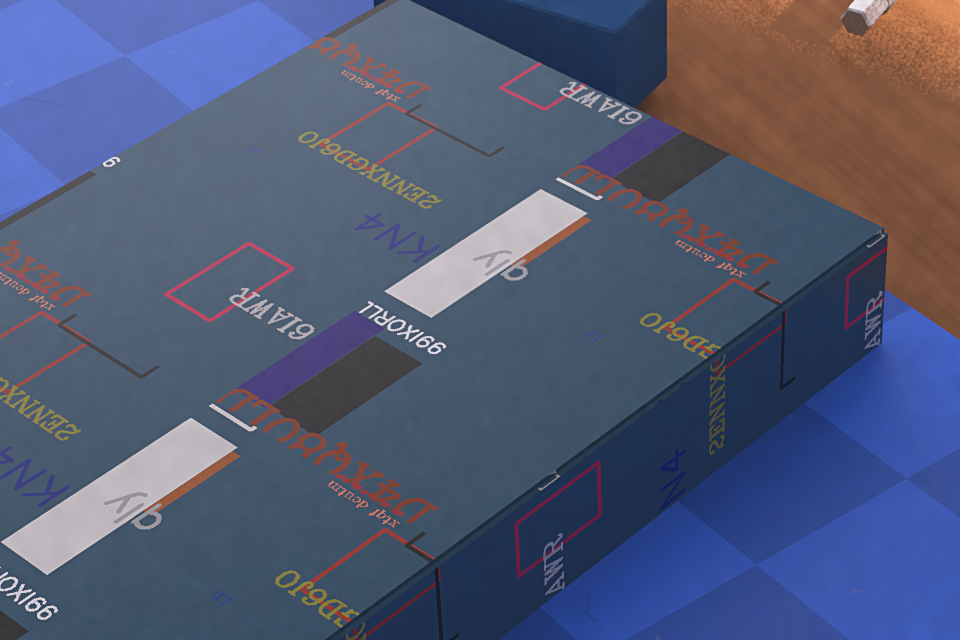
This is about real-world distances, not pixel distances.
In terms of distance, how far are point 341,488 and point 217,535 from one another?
0.023 meters

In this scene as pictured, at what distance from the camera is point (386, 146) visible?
557 mm

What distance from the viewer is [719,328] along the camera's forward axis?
507mm

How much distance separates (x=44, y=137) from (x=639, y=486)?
181 millimetres

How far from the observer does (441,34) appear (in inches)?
23.15

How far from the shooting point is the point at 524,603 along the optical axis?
48.7cm

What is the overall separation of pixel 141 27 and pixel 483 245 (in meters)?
0.151

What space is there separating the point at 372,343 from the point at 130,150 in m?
0.081

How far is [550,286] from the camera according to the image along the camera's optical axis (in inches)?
20.42

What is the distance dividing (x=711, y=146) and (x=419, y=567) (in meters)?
0.130

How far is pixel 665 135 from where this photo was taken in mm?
555

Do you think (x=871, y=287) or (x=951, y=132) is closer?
(x=871, y=287)

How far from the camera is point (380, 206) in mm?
541

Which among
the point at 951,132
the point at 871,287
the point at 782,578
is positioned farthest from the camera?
the point at 951,132

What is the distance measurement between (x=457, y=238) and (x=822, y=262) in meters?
0.068

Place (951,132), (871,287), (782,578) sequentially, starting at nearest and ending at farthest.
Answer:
(782,578), (871,287), (951,132)

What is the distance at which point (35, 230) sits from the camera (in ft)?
1.770

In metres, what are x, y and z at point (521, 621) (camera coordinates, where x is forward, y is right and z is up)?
(0.489, 0.007, -0.052)

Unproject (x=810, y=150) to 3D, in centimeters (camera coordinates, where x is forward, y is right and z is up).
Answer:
(60.2, 7.0, 3.6)

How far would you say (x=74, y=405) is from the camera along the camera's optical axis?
498mm

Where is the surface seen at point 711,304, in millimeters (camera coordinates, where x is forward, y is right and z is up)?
(512, 42, 3)

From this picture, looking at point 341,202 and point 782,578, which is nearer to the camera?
point 782,578
